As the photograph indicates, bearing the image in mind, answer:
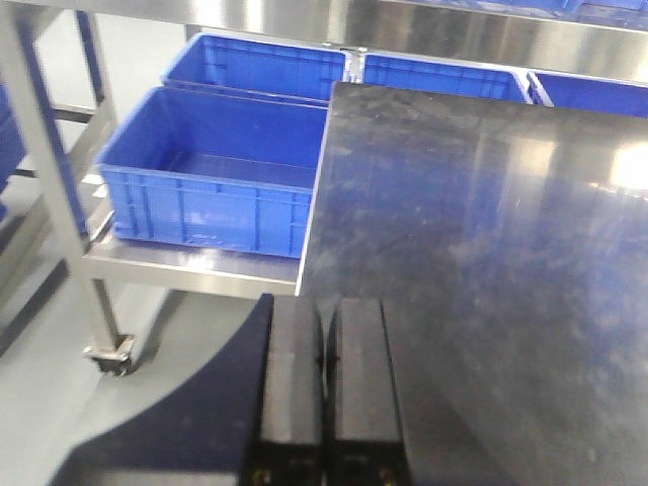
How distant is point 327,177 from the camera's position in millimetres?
478

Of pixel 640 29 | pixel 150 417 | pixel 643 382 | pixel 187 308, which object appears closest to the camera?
pixel 150 417

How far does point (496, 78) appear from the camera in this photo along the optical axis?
131.6cm

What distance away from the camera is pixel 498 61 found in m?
0.605

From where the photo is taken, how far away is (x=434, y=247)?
0.408 m

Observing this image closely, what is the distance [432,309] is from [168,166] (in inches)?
37.45

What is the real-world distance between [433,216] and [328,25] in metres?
0.294

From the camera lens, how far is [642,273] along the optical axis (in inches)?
15.89

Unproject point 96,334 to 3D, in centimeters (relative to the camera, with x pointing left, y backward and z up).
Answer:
(46.8, -110.8, -25.5)

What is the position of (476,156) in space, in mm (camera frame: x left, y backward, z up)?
(-174, -524, 65)

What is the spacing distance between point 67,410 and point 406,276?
105.2cm

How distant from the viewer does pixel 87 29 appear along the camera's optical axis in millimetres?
1478

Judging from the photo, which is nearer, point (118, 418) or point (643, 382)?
point (643, 382)

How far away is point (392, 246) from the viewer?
40.6cm

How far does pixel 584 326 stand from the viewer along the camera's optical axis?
35.5 cm

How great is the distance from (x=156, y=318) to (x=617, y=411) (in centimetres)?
121.2

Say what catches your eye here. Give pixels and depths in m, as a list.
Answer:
- low rack [193,265]: 0.935 m

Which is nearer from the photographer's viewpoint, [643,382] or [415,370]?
[415,370]
